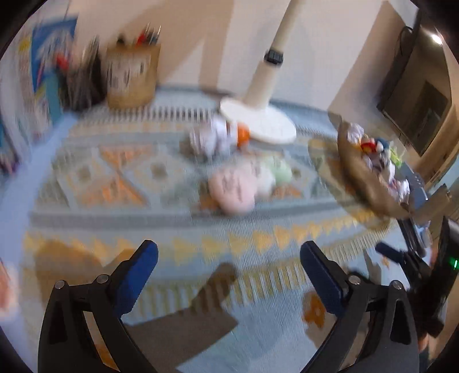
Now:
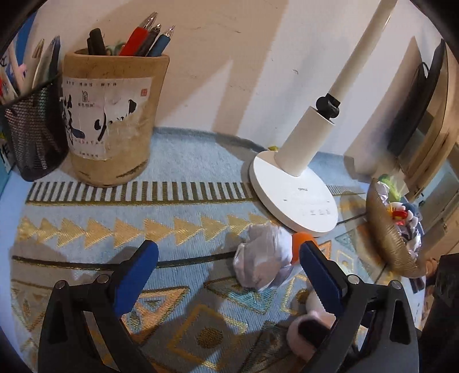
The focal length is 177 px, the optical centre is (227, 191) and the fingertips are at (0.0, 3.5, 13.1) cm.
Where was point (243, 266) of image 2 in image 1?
[195, 140]
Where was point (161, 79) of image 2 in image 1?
[156, 55]
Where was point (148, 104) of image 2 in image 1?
[150, 67]
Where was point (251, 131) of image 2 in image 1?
[227, 83]
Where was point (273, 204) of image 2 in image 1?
[233, 120]
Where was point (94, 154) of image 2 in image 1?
[121, 93]
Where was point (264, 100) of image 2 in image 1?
[232, 61]
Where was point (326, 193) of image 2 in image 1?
[287, 123]
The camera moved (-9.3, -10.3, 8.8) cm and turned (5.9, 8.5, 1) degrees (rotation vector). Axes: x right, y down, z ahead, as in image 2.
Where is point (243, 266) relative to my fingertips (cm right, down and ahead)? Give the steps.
Same point in image 1: (195, 140)
Lens distortion: too large to triangulate
Depth ≈ 12.6 cm
Right of the camera ≈ 1.2 cm
Down from the camera ≈ 5.8 cm
Offset = (right, down, depth) - fingertips = (1.2, 5.8, 12.6) - (0.0, 3.5, 13.1) = (1.2, 2.3, -0.5) cm
Between the fingers? no
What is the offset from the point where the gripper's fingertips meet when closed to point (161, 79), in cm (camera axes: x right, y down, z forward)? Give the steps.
Same point in image 1: (156, 55)
Lens distortion: too large to triangulate
Depth ≈ 11.3 cm
Right of the camera ≈ -5.3 cm
Down from the camera ≈ -8.9 cm
Offset = (right, down, depth) - fingertips = (-5.3, -8.9, 11.3) - (0.0, 3.5, 13.1) = (-5.3, -12.4, -1.8) cm
Between the fingers? no
